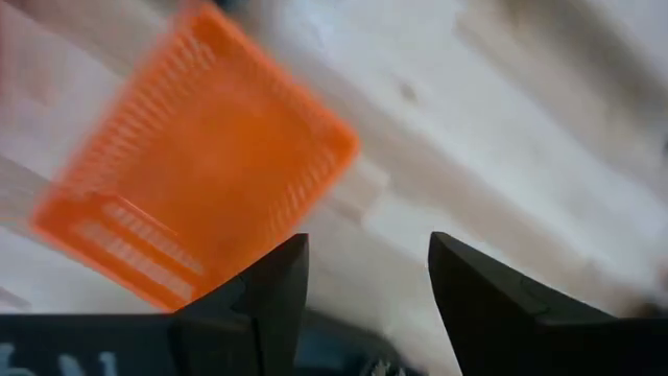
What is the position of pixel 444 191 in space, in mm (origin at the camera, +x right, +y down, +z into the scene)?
(90, 2, 275)

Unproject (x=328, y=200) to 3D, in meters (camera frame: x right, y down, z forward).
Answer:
(-0.004, 0.008, 0.259)

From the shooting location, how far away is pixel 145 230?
23.9 centimetres

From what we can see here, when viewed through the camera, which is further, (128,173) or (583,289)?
(583,289)

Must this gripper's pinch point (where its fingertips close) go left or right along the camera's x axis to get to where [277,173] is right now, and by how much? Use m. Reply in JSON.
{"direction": "left", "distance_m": 0.051}

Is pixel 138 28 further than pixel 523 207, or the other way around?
pixel 523 207

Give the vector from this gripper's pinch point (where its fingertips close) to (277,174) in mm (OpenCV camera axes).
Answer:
(-51, -29, 136)

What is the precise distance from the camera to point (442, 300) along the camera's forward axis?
93 mm

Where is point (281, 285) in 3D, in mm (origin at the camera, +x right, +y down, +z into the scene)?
(-11, 20, 71)

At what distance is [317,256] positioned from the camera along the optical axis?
26.9cm

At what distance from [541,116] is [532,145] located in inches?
0.95

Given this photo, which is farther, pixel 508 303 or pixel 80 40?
pixel 80 40

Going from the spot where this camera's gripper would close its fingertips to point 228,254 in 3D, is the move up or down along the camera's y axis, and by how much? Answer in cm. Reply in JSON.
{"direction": "down", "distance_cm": 3.0}

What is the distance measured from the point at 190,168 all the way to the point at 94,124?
2.57 inches

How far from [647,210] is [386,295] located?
0.863 feet

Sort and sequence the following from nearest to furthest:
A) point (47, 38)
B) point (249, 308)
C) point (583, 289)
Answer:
point (249, 308) → point (47, 38) → point (583, 289)

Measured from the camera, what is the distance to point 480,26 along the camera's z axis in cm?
24.8

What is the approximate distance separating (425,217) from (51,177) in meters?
0.271

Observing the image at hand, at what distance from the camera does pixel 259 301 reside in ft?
0.206

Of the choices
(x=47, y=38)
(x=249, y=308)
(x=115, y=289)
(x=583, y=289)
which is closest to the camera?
(x=249, y=308)

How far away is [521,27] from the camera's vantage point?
25.4 cm

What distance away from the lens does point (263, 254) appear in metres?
0.253

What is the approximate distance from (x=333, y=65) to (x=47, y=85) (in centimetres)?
18.3

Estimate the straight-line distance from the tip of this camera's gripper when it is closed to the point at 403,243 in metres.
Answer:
0.179

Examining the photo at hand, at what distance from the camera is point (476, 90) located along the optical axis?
10.21 inches

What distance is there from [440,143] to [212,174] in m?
0.174

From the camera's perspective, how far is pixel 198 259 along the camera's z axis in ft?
0.821
